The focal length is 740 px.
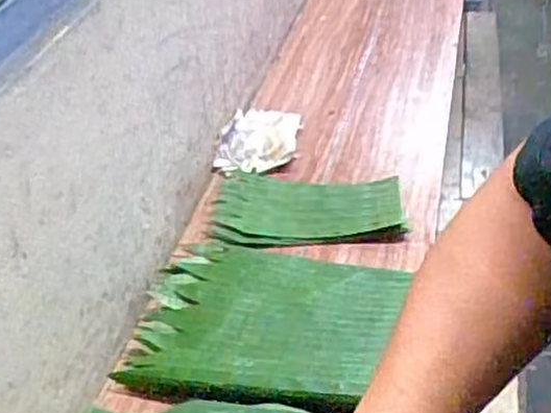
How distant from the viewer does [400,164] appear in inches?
39.92

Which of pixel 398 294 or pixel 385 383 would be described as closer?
pixel 385 383

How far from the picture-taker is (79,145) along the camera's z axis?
0.660 m

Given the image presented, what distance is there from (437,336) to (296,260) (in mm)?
515

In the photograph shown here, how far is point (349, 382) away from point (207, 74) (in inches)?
18.78

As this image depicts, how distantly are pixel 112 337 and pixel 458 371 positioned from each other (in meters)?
0.481

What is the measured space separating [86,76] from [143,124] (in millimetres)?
132

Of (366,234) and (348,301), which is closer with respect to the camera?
(348,301)

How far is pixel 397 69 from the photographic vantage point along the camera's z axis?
4.080 ft

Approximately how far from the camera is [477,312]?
0.370m

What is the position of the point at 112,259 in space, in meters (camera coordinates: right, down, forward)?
(-0.166, 0.054, 0.748)

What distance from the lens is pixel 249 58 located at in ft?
3.844

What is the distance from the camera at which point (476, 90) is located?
2169 mm

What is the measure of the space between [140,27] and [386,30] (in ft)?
2.299

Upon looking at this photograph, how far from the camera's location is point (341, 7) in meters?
1.442

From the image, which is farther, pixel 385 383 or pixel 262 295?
pixel 262 295

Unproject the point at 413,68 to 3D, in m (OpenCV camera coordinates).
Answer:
(0.230, -0.229, 1.249)

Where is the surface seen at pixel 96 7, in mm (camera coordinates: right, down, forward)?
(-162, -179, 675)

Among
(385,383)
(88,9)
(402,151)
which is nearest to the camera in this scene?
(385,383)

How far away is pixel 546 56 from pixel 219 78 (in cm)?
197.5

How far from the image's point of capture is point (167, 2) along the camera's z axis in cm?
83.1

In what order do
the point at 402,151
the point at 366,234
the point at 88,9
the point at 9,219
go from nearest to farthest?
1. the point at 9,219
2. the point at 88,9
3. the point at 366,234
4. the point at 402,151

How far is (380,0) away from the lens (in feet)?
4.822
